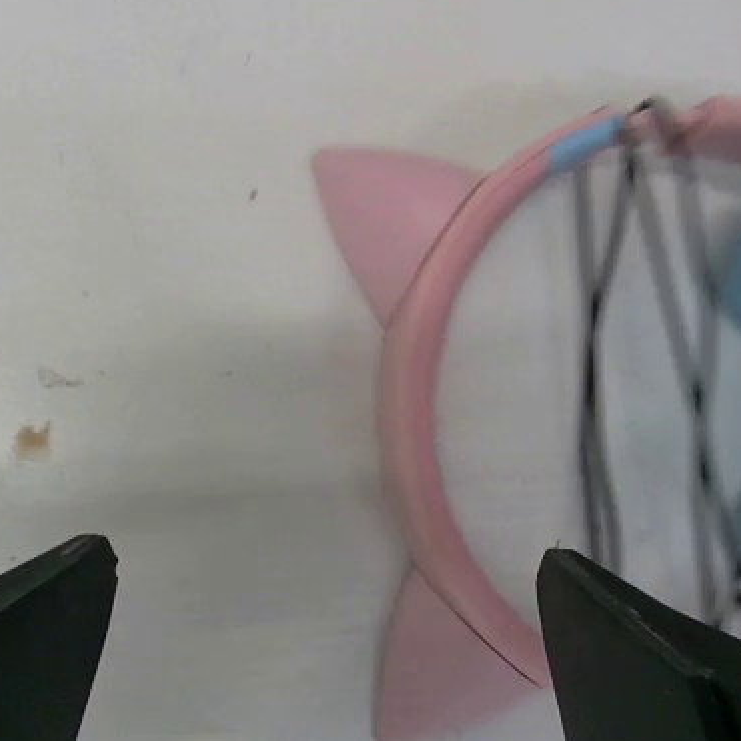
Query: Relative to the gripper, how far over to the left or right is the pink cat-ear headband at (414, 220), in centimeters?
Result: 2 cm right
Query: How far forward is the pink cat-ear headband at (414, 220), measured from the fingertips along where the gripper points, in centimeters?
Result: Roughly 12 cm
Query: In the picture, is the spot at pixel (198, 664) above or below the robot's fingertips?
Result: Below
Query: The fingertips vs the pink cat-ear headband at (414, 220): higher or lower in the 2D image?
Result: Lower
